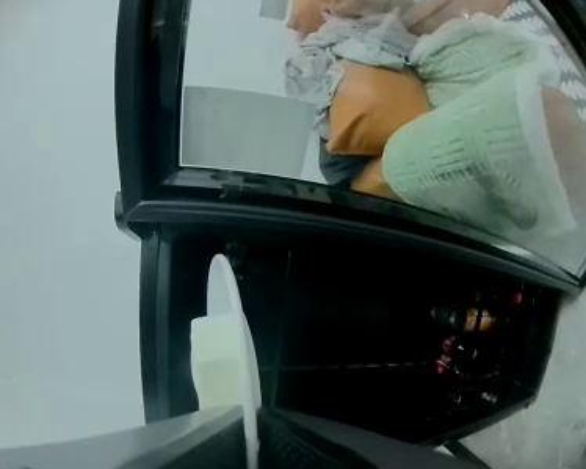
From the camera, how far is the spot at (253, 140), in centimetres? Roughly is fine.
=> Approximately 19 cm.
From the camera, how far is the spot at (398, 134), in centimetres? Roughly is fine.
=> Approximately 55 cm.
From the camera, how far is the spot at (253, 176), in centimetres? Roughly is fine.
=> Approximately 20 cm.
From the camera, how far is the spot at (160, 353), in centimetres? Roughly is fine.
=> Approximately 21 cm.
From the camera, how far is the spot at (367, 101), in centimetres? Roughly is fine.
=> Approximately 56 cm.
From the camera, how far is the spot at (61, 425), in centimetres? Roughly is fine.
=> Approximately 44 cm.
